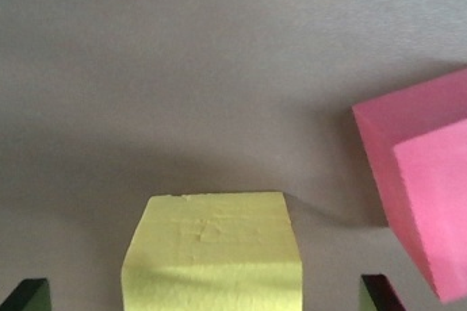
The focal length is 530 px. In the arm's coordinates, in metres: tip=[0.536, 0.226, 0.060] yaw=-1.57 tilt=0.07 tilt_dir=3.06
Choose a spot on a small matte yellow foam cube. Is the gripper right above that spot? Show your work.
Small matte yellow foam cube: at (213, 262)
Spot straight below the gripper: (208, 266)
Gap right in the image ≈ 0.001 m
Gap up in the image ≈ 0.001 m
Image right, in the arm's axes = (cos(yaw), sin(yaw)) = (cos(-1.57), sin(-1.57)) = (0.001, -1.000)
Image up, in the arm's axes = (-sin(yaw), cos(yaw)) = (1.000, 0.001)
Move = gap right × image right + gap up × image up = 0.001 × (0.001, -1.000) + 0.001 × (1.000, 0.001) = (0.001, -0.001) m
Target = tip + move = (0.536, 0.226) + (0.001, -0.001) = (0.537, 0.225) m
Distance to move = √(0.001² + (-0.001)²) = 0.001 m
Lined up (within 0.02 m)? 0.001 < 0.02, so yes
